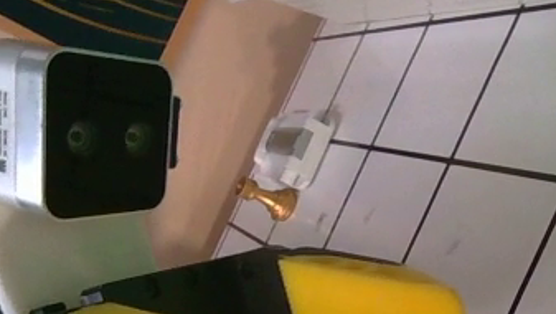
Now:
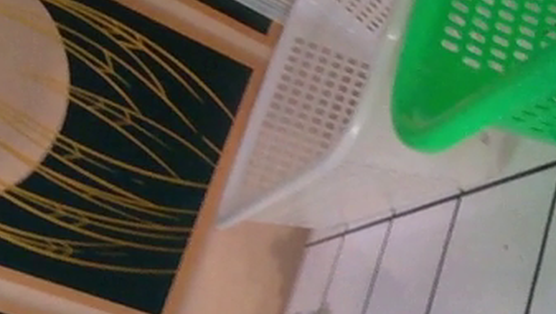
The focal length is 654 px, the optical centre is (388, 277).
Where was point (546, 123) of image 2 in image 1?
out of view
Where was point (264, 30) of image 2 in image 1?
out of view
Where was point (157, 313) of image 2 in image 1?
hidden
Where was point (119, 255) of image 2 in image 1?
[104, 11]
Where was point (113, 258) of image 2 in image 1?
[96, 13]
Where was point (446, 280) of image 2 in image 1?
[491, 100]
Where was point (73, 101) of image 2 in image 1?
out of view
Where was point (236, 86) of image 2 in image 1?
out of view
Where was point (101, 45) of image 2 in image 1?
out of view
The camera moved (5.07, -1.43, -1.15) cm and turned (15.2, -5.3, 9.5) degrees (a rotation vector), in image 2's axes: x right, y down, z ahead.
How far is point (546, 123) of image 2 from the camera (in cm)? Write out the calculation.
Match in image 1: out of view, so can't triangulate
Depth ≈ 25.0 cm
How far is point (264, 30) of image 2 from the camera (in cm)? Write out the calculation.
Match in image 1: out of view, so can't triangulate
Depth ≈ 77.2 cm
